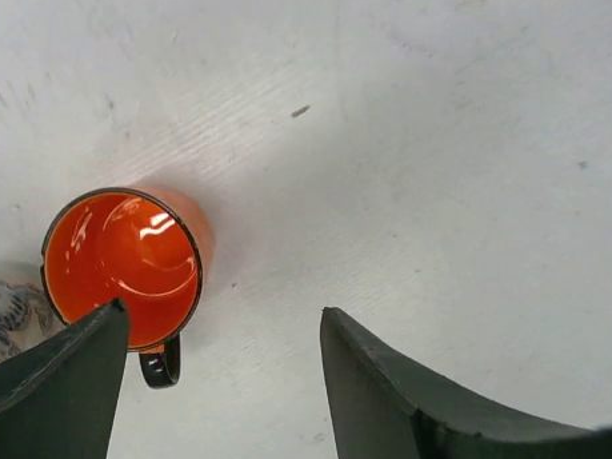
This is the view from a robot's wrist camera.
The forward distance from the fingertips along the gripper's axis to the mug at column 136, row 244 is 6 in.
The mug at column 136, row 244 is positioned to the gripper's left.
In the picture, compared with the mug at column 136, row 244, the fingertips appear lower.
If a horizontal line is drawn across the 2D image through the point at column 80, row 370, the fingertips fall above it.
